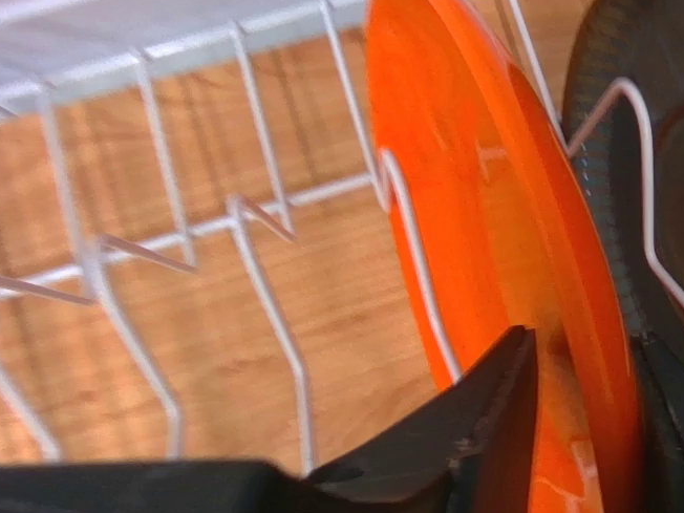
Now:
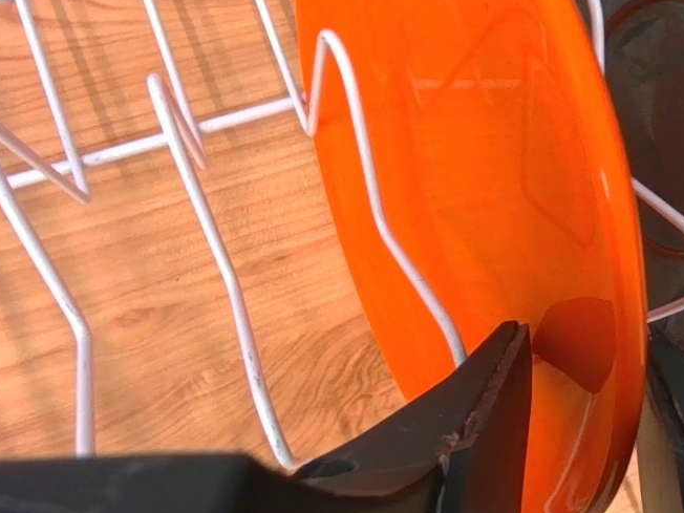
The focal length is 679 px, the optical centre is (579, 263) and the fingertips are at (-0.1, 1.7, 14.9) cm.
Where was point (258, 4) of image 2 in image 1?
[345, 85]
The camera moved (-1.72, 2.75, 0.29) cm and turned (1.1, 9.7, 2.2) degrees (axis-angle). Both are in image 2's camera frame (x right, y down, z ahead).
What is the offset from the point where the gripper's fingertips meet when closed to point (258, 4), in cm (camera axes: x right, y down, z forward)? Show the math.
In image 1: (345, 85)
Lens distortion: small
Without the rotation = (345, 85) rotated by (-1.1, -9.7, -2.2) degrees = (201, 98)
Parallax in y = 98 - 4 = 94 px
Pixels from centre = 98 - 263 = -165 px
Depth = (focal length × move down - pixels from centre × move ahead) / parallax = (679 × 2.75 - (-165) × 0.29) / 94 = (1867.25 - (-47.85)) / 94 = 1915.1 / 94 = 20.4 cm
Right of the camera ≈ -9.8 cm
Down from the camera ≈ -7.9 cm
From the fingertips = (right, down, depth) - fingertips = (-9.8, -7.9, 20.4) - (-0.1, 1.7, 14.9) = (-9.7, -9.6, 5.5) cm
Would closing now pinch that exact spot? no
